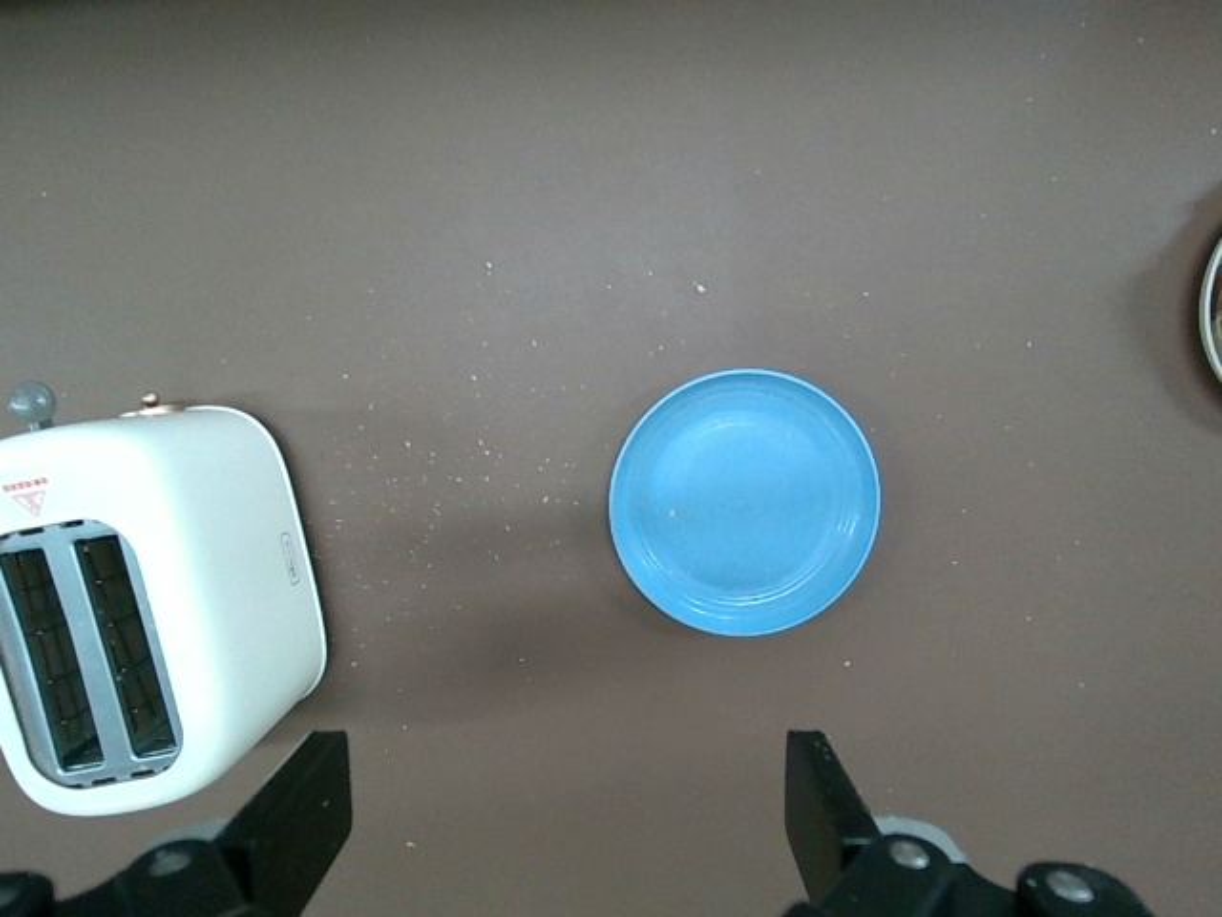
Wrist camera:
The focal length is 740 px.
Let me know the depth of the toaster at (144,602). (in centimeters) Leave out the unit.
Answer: 39.7
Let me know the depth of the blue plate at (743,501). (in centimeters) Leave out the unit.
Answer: 55.4
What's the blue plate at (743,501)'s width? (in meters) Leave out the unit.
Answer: 0.197
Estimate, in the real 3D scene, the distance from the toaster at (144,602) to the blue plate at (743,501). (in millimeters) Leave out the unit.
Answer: 387
